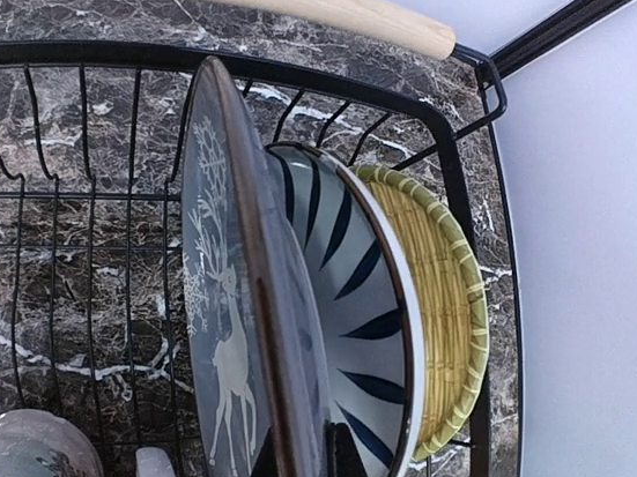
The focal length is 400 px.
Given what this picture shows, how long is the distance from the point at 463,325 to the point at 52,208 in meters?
0.28

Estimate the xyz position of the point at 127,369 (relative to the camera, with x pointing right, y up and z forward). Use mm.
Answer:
(-134, -92, 247)

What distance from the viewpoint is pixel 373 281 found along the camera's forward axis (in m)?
0.13

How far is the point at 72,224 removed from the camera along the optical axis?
24.8 cm

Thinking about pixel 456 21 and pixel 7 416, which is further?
pixel 456 21

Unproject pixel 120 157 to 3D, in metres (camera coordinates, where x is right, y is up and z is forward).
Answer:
(-0.151, 0.062, 0.273)

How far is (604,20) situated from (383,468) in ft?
1.87

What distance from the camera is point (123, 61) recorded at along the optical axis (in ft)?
0.47

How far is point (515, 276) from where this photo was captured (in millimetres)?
448

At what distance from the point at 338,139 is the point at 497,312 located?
263 millimetres

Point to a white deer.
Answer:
[231, 360]

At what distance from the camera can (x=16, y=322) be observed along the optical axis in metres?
0.22

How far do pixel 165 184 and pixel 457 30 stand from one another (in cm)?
44.0

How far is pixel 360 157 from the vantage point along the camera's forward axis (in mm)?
373

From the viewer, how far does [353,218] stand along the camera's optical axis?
0.462 feet

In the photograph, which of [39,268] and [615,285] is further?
[615,285]

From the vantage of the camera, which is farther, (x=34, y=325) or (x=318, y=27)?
(x=318, y=27)

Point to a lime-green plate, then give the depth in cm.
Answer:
(438, 307), 18.7 cm

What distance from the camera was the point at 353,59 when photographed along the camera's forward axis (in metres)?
0.40
